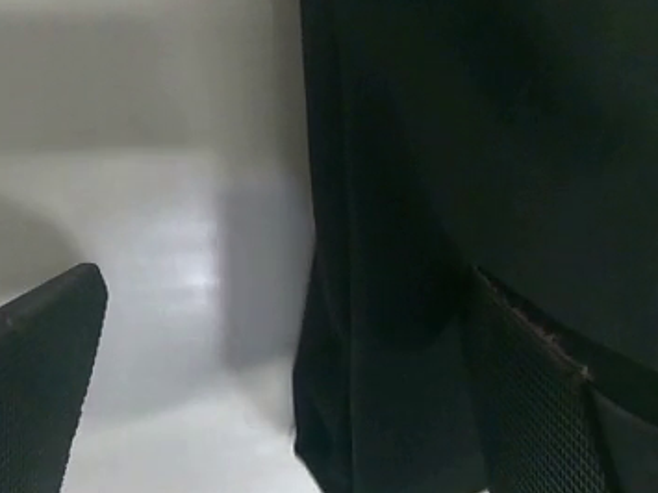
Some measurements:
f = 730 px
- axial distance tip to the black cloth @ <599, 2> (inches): 2
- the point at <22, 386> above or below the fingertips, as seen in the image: below
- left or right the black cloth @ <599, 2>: right
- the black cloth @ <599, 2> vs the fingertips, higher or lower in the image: higher
